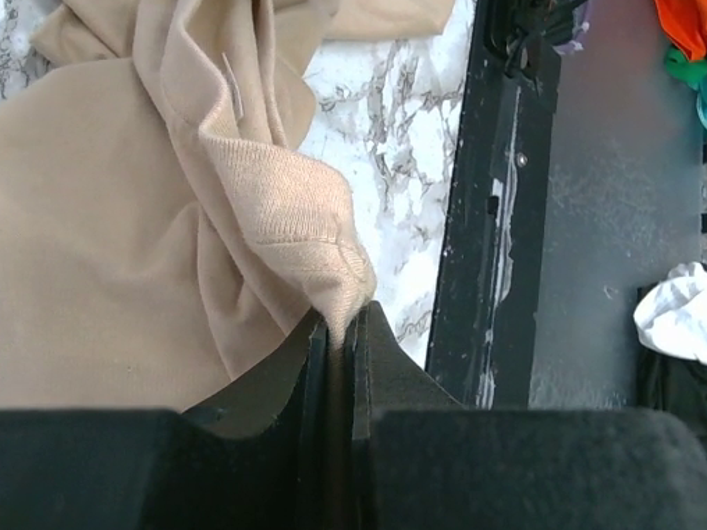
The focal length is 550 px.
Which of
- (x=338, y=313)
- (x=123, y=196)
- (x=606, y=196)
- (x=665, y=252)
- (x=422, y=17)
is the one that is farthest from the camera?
(x=665, y=252)

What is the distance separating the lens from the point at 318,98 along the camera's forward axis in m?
0.35

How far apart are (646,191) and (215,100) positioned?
2.039 ft

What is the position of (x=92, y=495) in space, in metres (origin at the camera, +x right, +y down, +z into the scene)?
(-0.015, 0.013, 0.031)

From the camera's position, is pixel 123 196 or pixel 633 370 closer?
pixel 123 196

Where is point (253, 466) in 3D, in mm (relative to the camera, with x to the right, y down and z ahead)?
(-8, 17, 47)

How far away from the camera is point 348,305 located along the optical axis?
128 mm

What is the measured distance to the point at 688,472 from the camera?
0.03 m

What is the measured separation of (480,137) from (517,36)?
10.9 cm

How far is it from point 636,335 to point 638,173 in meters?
0.19

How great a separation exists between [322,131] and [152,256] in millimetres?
162

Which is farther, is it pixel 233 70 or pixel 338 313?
pixel 233 70

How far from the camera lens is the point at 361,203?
364 mm

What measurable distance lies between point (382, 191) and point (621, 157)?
37.4 cm

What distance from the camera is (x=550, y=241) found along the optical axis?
50.2cm

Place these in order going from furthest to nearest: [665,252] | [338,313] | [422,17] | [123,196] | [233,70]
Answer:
[665,252], [422,17], [123,196], [233,70], [338,313]

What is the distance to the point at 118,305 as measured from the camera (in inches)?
8.56

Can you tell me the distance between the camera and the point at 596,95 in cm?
57.8

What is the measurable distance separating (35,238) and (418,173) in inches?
10.23

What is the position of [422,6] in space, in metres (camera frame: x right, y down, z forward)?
(0.051, -0.191, 0.393)

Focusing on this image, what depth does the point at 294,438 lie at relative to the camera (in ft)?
0.23

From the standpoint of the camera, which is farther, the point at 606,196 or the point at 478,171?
the point at 606,196

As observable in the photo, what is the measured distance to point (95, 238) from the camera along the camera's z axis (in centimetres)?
22.0
